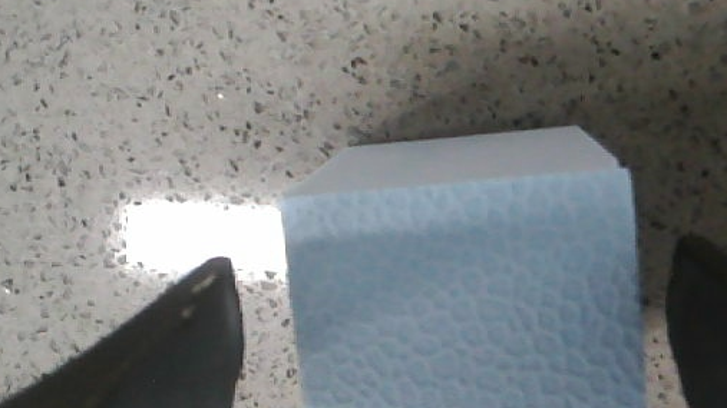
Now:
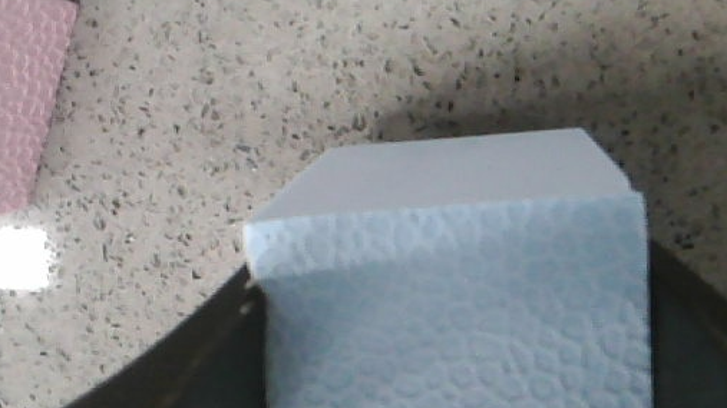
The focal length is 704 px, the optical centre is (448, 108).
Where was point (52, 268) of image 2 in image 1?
out of view
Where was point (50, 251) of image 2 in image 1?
out of view
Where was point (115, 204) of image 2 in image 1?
out of view
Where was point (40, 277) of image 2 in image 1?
out of view
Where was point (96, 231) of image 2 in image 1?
out of view
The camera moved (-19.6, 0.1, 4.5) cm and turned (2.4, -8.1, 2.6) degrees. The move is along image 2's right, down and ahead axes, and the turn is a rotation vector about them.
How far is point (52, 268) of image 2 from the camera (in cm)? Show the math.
Same point in image 1: out of view, so can't triangulate
Depth ≈ 19.9 cm
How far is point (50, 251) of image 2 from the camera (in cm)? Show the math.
Same point in image 1: out of view, so can't triangulate
Depth ≈ 19.9 cm
